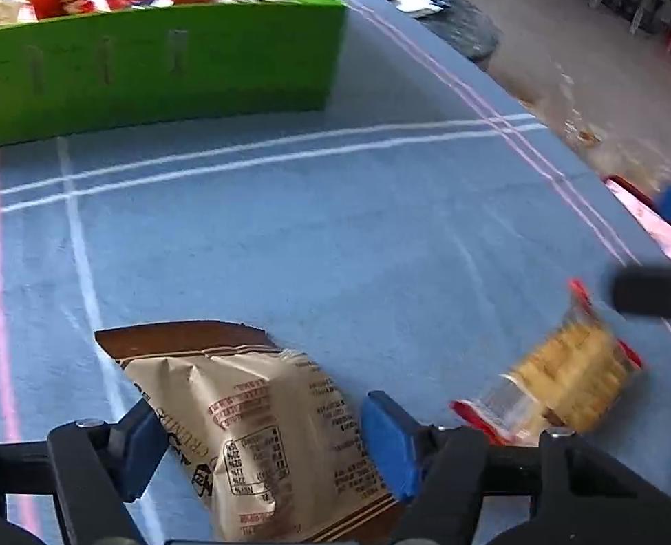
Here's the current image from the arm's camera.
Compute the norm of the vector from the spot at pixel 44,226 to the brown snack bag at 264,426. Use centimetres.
14.5 cm

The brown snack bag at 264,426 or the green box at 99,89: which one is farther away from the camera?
The green box is further.

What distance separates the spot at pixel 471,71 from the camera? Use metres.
Looks like 0.395 m.

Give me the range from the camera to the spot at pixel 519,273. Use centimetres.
Approximately 24.3 cm.

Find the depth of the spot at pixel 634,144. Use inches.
About 74.0 in from the camera.

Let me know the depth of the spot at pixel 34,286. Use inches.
Depth: 7.0 in.

